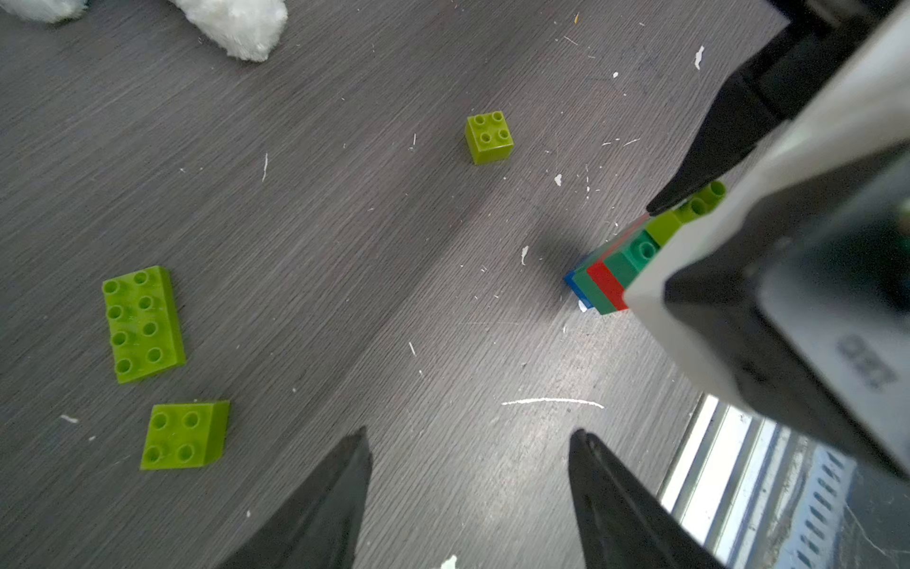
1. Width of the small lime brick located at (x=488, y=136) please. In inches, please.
1.4 in
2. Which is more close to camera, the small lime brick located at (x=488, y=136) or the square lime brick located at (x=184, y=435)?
The square lime brick
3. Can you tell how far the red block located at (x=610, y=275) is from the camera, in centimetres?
18.3 cm
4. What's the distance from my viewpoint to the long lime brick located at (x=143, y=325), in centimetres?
19.5 cm
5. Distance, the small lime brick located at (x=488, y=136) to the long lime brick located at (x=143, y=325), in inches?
10.3 in
